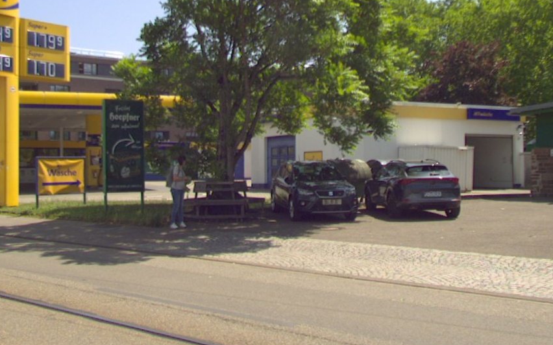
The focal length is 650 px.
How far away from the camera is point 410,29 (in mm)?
19664

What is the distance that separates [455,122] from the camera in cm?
3550

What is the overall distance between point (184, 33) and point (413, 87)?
680 cm

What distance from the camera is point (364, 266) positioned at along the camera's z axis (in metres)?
10.3

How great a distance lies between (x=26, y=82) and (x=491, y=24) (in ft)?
128

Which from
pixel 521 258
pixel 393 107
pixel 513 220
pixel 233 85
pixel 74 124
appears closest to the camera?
pixel 521 258

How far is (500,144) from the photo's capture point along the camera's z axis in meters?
39.2

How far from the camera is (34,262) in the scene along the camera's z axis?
34.9 feet

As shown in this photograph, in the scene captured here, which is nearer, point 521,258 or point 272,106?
point 521,258

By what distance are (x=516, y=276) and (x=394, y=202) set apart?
776cm

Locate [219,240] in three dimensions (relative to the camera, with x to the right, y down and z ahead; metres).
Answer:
(-1.22, 1.39, 13.65)

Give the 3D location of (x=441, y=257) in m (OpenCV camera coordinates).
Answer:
(2.66, 1.35, 10.79)

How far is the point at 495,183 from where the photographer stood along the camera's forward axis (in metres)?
39.5

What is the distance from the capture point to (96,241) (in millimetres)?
13824

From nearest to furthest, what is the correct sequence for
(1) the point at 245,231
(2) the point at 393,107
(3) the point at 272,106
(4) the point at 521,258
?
(4) the point at 521,258, (1) the point at 245,231, (2) the point at 393,107, (3) the point at 272,106

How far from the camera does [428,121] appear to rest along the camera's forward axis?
34.7 metres

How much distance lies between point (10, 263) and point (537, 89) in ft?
144

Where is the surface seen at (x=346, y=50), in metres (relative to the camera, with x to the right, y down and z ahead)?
(1.47, -2.50, 13.66)

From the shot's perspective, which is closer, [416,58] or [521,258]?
[521,258]

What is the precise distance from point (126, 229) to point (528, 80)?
39.5m

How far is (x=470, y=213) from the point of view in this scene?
18845 mm

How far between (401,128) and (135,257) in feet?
34.8

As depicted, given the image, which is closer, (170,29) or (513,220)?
(513,220)
